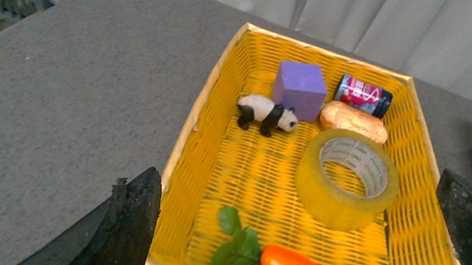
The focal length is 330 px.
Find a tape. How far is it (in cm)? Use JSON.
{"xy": [344, 210], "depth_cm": 34.1}
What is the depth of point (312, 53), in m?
0.516
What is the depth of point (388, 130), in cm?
48.7
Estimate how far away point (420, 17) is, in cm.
57.2
